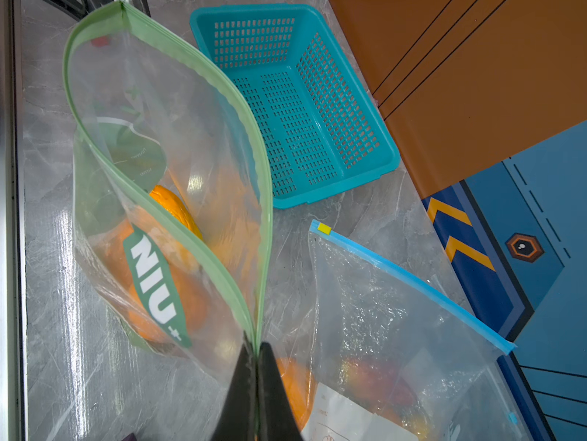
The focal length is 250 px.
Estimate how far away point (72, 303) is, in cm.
33.4
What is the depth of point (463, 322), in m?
0.280
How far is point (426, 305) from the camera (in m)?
0.276
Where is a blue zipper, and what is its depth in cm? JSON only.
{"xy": [341, 241], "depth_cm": 27.6}
